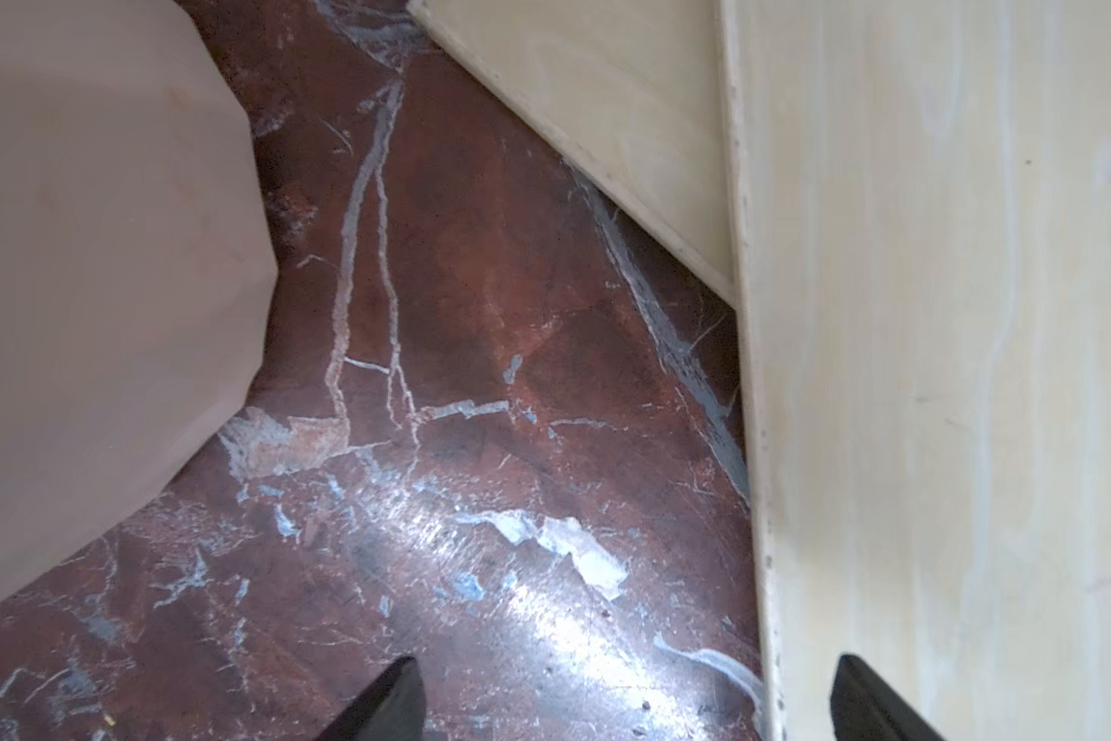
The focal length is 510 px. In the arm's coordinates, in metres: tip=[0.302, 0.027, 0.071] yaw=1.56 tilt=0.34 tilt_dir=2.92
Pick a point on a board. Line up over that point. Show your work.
Board: at (582, 25)
Going straight down, the gripper lands at: (611, 540)
Error right in the picture ≈ -0.006 m
Error up in the picture ≈ 0.136 m
Picture right, in the arm's axes = (cos(yaw), sin(yaw)) = (cos(1.56), sin(1.56)) = (0.011, 1.000)
Picture up, in the arm's axes = (-sin(yaw), cos(yaw)) = (-1.000, 0.011)
Move = error right × picture right + error up × picture up = -0.006 × (0.011, 1.000) + 0.136 × (-1.000, 0.011) = (-0.136, -0.005) m
Goal = tip + move = (0.302, 0.027) + (-0.136, -0.005) = (0.166, 0.022) m
Distance to move = √((-0.136)² + (-0.005)²) = 0.136 m
Already lined up (within 0.02 m)? 0.136 ≥ 0.02, so no
